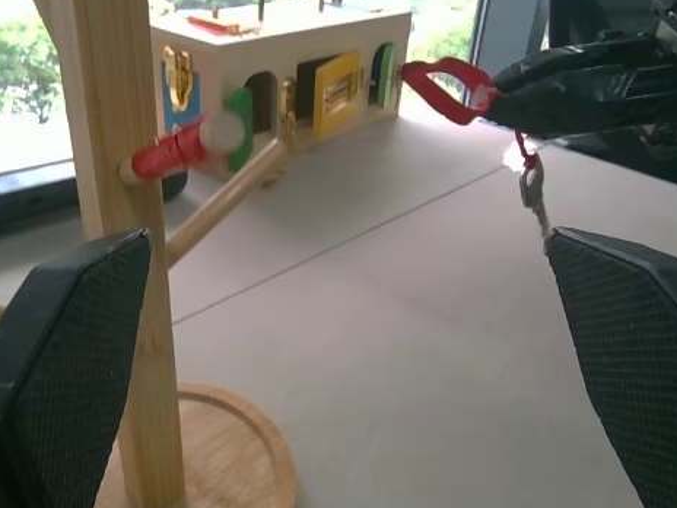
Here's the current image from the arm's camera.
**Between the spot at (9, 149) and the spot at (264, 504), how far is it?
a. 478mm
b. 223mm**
a

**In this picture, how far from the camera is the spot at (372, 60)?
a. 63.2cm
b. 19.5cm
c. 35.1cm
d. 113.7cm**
a

